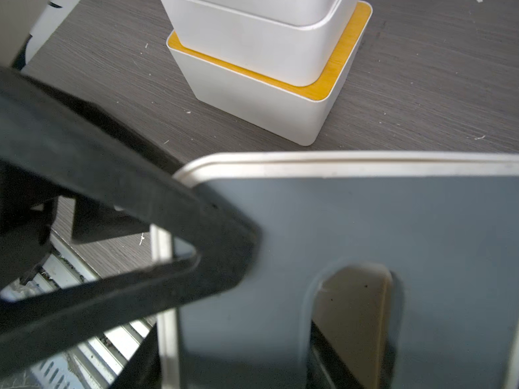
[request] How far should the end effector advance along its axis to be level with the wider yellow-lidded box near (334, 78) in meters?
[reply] 0.176 meters
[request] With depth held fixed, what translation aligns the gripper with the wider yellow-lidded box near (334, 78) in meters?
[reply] 0.088 meters to the right, then 0.084 meters up
